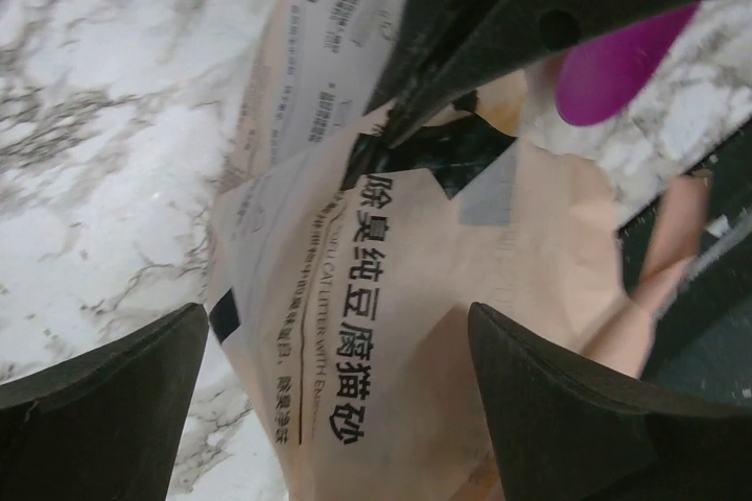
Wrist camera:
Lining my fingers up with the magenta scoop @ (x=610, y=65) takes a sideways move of 15.7 cm right.
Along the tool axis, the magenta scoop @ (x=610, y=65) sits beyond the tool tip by 17.2 cm.
